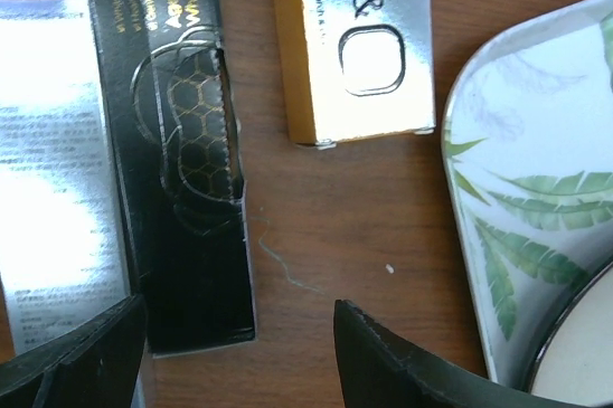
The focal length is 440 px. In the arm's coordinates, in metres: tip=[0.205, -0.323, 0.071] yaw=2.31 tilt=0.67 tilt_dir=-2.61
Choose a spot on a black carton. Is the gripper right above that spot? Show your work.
Black carton: at (157, 17)
Spot straight below the gripper: (235, 305)
Gap right in the picture ≈ -0.024 m
Gap up in the picture ≈ 0.094 m
Picture right, in the arm's axes = (cos(yaw), sin(yaw)) = (cos(2.31), sin(2.31)) = (-0.674, 0.739)
Picture up, in the arm's axes = (-sin(yaw), cos(yaw)) = (-0.739, -0.674)
Move = gap right * picture right + gap up * picture up = -0.024 * (-0.674, 0.739) + 0.094 * (-0.739, -0.674) = (-0.053, -0.081) m
Goal = tip + move = (0.205, -0.323) + (-0.053, -0.081) = (0.152, -0.404) m
Length of the move = sqrt((-0.053)^2 + (-0.081)^2) = 0.097 m
Lined up (within 0.02 m)? 0.097 >= 0.02, so no
